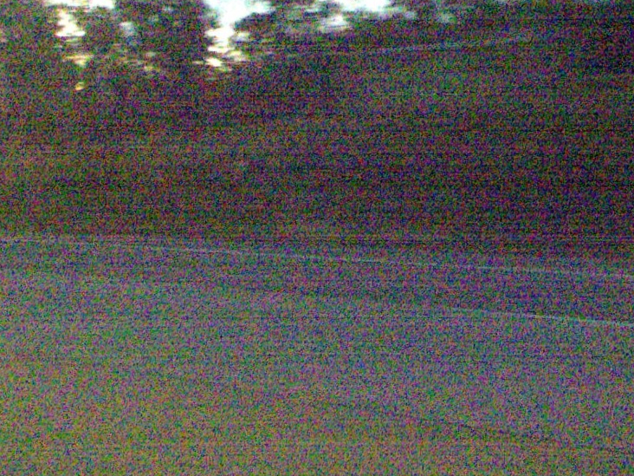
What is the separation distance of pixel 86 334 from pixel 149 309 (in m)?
1.38

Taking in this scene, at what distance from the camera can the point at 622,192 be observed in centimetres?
1836

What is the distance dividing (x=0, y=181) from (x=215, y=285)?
23654mm

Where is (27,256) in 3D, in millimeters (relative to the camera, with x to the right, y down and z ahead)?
(-5095, 286, 15392)

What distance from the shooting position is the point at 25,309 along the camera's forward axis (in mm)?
9349

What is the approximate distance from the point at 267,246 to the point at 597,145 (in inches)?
330

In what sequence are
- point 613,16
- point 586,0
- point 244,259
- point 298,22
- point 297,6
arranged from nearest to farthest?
point 244,259 < point 586,0 < point 613,16 < point 298,22 < point 297,6

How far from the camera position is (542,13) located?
53512 millimetres

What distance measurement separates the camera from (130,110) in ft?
217

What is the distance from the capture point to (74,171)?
1200 inches

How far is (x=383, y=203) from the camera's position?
2111 cm

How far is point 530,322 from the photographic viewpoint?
853 centimetres

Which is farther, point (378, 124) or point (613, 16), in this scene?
point (613, 16)

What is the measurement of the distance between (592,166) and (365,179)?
5884 mm

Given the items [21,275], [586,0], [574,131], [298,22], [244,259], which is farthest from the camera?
[298,22]

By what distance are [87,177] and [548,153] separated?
16.4 metres

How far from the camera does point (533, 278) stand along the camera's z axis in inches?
468

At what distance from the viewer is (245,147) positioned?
2645 centimetres

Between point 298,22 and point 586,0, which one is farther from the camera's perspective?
point 298,22

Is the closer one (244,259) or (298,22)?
(244,259)

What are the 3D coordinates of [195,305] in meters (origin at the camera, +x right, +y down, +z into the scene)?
(-1.34, 0.70, 9.58)

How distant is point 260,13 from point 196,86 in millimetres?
9254

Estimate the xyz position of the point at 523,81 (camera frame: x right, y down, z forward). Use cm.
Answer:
(559, -404, 2245)
